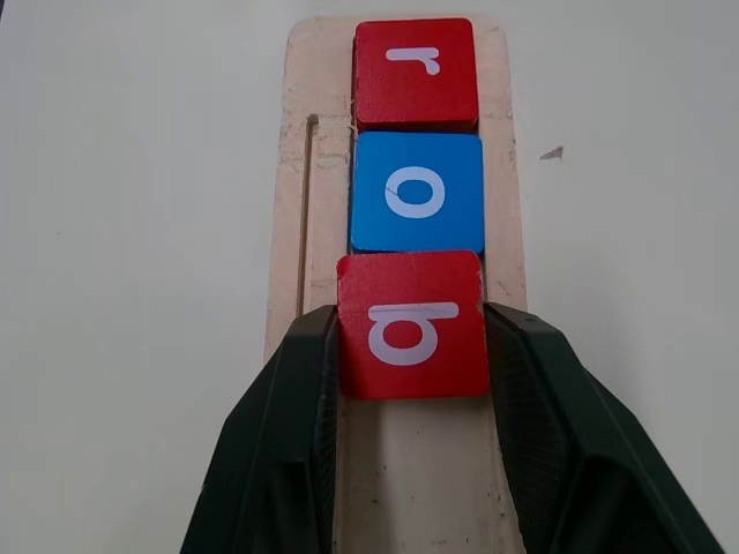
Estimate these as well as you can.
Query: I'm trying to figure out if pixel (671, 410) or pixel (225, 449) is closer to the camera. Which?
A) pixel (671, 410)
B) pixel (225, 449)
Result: B) pixel (225, 449)
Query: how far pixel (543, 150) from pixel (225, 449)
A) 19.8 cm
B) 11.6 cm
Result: B) 11.6 cm
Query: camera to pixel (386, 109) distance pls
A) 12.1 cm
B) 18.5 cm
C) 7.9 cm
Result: A) 12.1 cm
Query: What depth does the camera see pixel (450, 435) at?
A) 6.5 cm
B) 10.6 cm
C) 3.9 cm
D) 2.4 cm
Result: B) 10.6 cm
